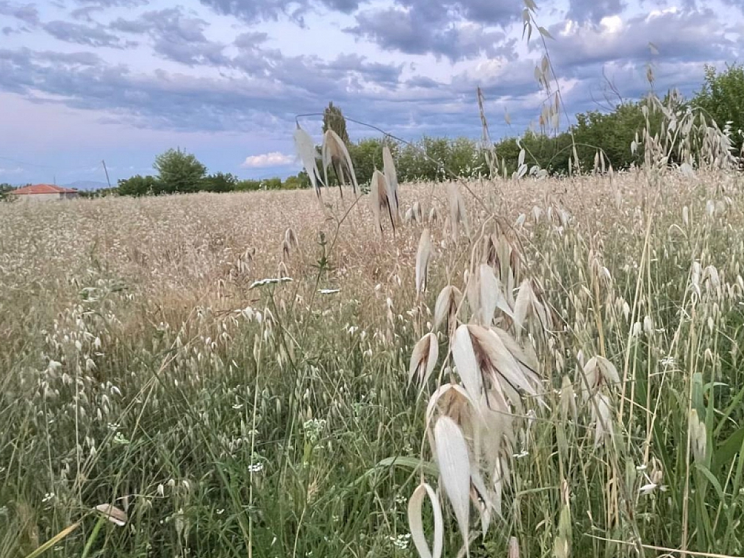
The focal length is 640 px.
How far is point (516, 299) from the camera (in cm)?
13.0
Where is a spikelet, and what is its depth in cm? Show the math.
Pixel: (454, 471)
Opposite edges: (443, 415), (467, 555)
Size in the image = sqrt((467 - 443)^2 + (555 - 415)^2) = 142 px
True size: about 2.5 cm
Depth = focal length * true size / size in the image = 640 * 2.5 / 142 = 11.3 cm
